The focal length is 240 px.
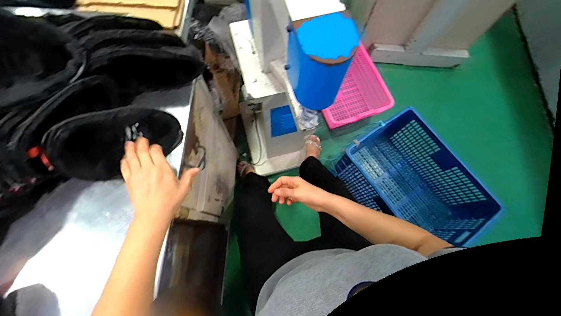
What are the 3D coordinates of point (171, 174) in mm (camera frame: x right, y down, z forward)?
(-186, 29, 402)

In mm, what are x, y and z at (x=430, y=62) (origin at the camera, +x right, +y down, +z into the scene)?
(895, -566, 1408)

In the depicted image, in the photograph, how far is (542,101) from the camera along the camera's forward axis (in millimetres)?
1311

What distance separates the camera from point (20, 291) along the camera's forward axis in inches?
16.00

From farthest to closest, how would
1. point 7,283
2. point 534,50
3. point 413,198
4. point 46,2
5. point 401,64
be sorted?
point 401,64 → point 413,198 → point 534,50 → point 46,2 → point 7,283

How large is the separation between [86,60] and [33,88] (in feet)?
0.294

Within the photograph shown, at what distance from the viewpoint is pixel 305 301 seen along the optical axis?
0.276m

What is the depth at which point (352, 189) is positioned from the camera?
118.0 centimetres

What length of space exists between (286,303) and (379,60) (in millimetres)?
1577

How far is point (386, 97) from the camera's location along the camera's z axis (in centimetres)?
125.5

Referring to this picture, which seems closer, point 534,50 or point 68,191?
point 68,191

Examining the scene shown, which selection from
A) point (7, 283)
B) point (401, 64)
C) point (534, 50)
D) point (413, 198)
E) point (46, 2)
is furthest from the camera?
point (401, 64)

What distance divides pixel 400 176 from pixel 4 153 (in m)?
1.460

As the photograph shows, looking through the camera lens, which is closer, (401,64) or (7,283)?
(7,283)

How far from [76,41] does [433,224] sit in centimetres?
156.0

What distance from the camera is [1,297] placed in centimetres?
38.9

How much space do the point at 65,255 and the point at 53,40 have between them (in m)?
0.379

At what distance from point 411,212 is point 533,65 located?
873 millimetres

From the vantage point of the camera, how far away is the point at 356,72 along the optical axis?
4.381ft

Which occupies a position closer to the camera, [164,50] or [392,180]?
[164,50]

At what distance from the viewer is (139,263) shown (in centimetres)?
32.7

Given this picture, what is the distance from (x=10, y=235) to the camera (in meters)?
0.443

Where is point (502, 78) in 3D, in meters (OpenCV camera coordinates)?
(1.189, -0.427, 1.263)
